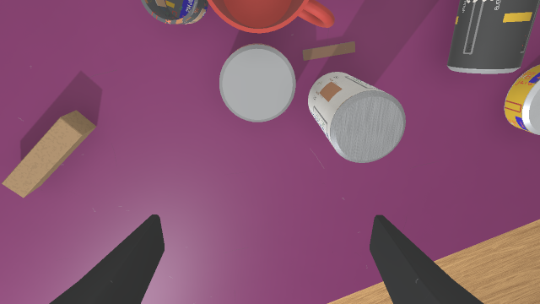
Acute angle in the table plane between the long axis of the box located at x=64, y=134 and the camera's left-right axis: 41 degrees
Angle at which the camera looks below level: 66 degrees
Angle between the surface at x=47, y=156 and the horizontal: 0 degrees
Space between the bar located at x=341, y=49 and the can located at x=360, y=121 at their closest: 18 millimeters
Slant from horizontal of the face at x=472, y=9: 74 degrees
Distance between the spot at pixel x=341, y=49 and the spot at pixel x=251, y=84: 113 millimeters
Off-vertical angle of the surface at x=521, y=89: 0 degrees
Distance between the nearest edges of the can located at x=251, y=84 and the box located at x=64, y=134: 168 millimeters
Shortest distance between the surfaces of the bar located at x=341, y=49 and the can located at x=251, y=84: 17 millimeters
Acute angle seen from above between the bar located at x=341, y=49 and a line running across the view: 9 degrees
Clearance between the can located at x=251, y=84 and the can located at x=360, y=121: 22 millimeters
